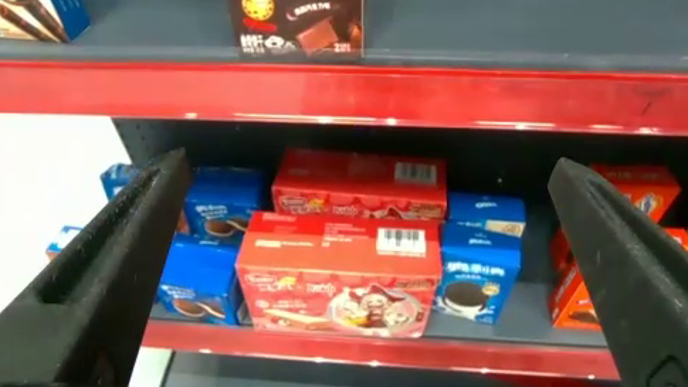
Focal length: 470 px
<question>Which has the lower depth value, pixel (217, 20) or pixel (356, 356)?
1) pixel (356, 356)
2) pixel (217, 20)</question>
<answer>2)</answer>
<question>What's the length of the vector from pixel (526, 349) to pixel (217, 20)?
1) 56.7 centimetres
2) 235.8 centimetres
3) 115.6 centimetres
4) 27.8 centimetres</question>
<answer>1)</answer>
<question>Straight-line distance, pixel (419, 284) to pixel (417, 115)?
1) 7.9 centimetres
2) 14.5 centimetres
3) 26.5 centimetres</question>
<answer>3)</answer>
<question>Give me the depth of pixel (417, 115).
1) 64.2 centimetres
2) 33.5 centimetres</question>
<answer>2)</answer>
<question>Which one's further back, pixel (526, 349) or pixel (678, 380)?
1) pixel (526, 349)
2) pixel (678, 380)</question>
<answer>1)</answer>
<question>Where along the depth axis is pixel (536, 287), counting from the camera?
1) 110.3 centimetres
2) 69.6 centimetres</question>
<answer>2)</answer>
